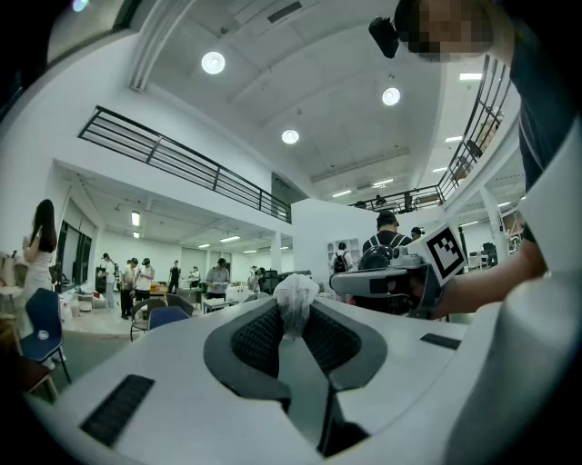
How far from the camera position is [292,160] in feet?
23.129

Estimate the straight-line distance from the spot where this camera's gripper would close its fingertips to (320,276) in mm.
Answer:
4720

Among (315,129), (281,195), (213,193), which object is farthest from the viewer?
(281,195)

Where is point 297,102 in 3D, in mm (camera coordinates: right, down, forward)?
(228, -4737, 3980)

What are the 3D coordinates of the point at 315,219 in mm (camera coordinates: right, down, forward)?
(903, -416, 5229)

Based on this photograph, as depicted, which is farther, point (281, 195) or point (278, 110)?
point (281, 195)

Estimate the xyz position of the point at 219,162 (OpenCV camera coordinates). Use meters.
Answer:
(-2.118, -2.007, 3.537)

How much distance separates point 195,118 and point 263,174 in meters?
3.135

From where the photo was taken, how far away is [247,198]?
4.363 m

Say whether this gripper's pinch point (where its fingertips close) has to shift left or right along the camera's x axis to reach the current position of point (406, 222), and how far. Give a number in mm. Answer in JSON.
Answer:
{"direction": "right", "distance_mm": 4227}

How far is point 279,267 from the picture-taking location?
15.129ft

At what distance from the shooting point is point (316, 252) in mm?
4815

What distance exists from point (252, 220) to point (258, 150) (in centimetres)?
284.8

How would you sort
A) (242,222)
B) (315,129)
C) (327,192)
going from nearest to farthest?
(242,222) < (315,129) < (327,192)

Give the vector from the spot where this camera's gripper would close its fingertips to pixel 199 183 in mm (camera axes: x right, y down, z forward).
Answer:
(-2277, -1196, 2821)

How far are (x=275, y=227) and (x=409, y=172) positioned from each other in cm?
983.0

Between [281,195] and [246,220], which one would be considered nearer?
[246,220]

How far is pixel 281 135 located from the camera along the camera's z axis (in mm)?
5484

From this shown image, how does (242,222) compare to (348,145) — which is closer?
(242,222)

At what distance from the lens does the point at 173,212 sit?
3105 mm

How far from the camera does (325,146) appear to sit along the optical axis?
6249 mm

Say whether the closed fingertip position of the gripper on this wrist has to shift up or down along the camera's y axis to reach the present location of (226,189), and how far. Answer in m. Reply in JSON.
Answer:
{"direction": "up", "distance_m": 1.214}

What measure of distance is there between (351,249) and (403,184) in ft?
29.809

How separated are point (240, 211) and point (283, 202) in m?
2.635

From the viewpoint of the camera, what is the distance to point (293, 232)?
5.678 meters

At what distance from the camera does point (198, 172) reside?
2932 mm

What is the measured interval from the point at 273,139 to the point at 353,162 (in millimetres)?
4823
